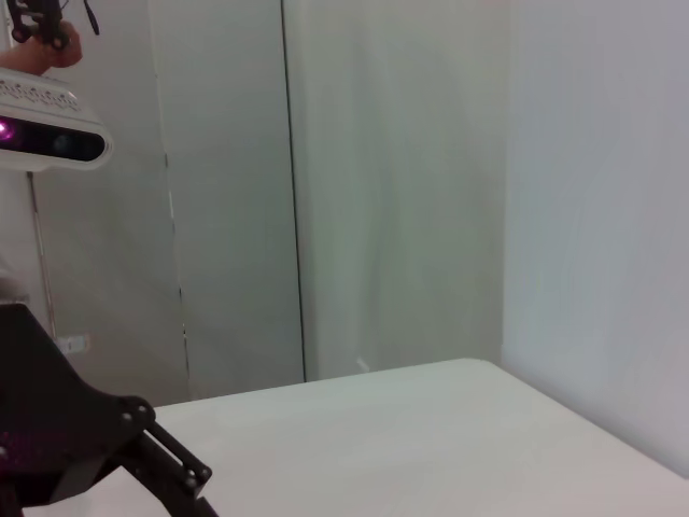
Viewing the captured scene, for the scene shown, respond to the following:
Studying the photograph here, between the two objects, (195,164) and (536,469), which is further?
(195,164)

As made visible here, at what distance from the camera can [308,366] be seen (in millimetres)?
1896

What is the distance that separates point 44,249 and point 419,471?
1.504m

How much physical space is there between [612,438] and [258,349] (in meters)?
1.419

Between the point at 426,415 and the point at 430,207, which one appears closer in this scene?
the point at 426,415

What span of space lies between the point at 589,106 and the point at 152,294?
149.5cm

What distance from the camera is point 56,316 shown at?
1813 mm

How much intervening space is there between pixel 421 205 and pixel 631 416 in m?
0.519

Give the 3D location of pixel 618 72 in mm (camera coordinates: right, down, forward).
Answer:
(226, -159, 559)

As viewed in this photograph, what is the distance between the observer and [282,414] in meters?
0.675

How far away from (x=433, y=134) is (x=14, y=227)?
127.3cm

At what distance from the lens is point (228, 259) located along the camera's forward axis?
6.054 ft

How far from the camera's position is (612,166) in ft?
1.896

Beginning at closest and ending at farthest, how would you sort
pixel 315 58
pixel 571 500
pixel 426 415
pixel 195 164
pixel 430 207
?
pixel 571 500
pixel 426 415
pixel 430 207
pixel 315 58
pixel 195 164

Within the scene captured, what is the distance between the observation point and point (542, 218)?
2.228 ft

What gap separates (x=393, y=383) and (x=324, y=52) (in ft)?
2.839

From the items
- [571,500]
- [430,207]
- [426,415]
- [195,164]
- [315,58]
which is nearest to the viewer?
[571,500]

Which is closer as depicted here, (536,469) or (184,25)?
(536,469)

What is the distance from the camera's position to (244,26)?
167.5cm

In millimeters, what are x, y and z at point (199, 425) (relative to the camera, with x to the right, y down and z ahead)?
(-151, 165, 651)

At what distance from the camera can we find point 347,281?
1447mm

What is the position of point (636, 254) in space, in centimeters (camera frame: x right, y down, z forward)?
(24.4, -0.5, 56.3)

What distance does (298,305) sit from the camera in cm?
189.8
